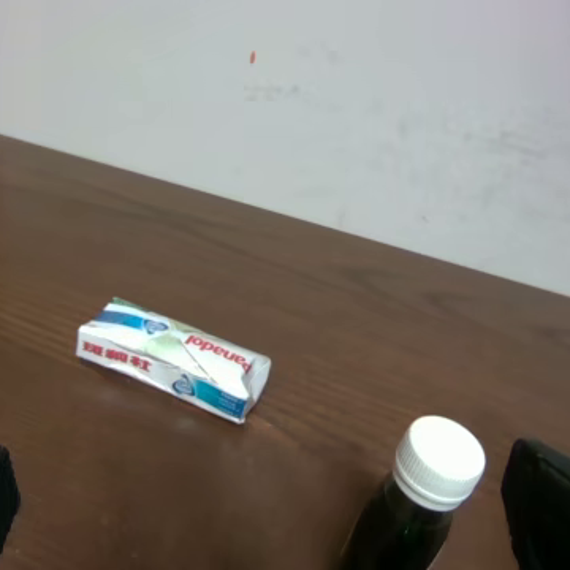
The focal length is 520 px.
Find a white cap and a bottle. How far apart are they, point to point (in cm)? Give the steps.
White cap: pixel (439, 456), depth ≈ 18.3 cm
Bottle: pixel (399, 531), depth ≈ 19.3 cm
Offset across the image ≈ 3.3 cm
Depth offset = 19.3 - 18.3 = 1.0 cm
Total distance = √(offset across the image² + depth offset²) = √(3.3² + 1.0²) = 3.4 cm
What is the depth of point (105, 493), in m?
0.272
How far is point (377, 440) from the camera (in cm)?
33.9
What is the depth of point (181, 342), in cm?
33.2
